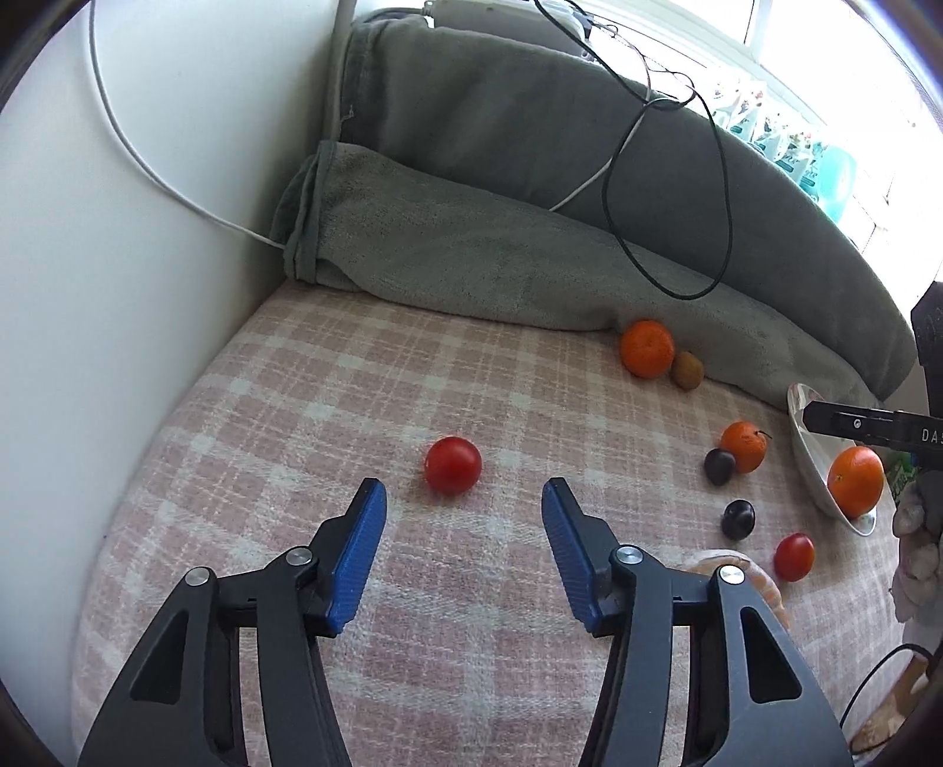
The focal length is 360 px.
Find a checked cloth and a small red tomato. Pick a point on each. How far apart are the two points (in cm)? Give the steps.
Checked cloth: at (330, 378), depth: about 18.8 cm
Small red tomato: at (453, 465), depth: about 15.0 cm
Offset in the image plane: about 7.8 cm
Depth offset = 18.8 - 15.0 = 3.8 cm
Total distance = sqrt(offset in the image plane^2 + depth offset^2) = sqrt(7.8^2 + 3.8^2) = 8.7 cm
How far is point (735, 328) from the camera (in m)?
0.238
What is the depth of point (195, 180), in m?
0.126
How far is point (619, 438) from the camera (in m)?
0.201
